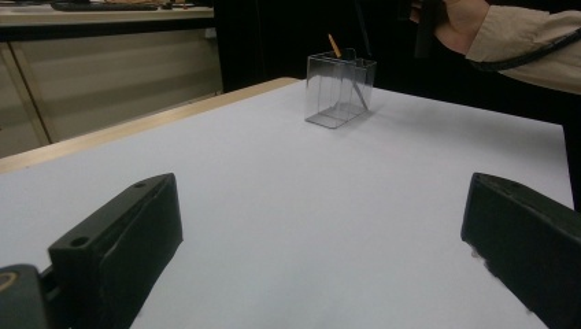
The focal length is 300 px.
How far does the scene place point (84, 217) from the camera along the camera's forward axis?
10.63 inches

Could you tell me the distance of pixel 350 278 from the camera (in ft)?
0.729

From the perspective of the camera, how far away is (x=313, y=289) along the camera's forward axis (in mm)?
212

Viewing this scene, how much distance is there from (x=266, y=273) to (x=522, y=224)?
0.182 metres

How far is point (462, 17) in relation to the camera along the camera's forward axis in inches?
15.46

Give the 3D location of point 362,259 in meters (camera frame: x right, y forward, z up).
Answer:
(0.057, 0.239, -0.076)

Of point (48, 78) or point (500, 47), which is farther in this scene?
point (48, 78)

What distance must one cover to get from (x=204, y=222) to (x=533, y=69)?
17.29 inches

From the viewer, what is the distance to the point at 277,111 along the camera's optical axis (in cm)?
52.2

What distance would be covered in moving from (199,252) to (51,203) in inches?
6.55

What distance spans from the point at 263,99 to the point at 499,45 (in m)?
0.376

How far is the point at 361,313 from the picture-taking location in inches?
7.82

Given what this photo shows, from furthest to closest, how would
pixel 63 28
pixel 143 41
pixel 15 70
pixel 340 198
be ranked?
pixel 143 41
pixel 15 70
pixel 63 28
pixel 340 198

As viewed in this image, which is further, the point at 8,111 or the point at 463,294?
the point at 8,111

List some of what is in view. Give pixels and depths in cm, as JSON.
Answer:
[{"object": "box", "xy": [341, 89], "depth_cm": 43.6}]

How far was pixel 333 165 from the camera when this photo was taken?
367 mm

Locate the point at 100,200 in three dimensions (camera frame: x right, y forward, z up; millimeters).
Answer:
(-187, 291, -35)

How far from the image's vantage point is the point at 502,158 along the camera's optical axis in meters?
0.400
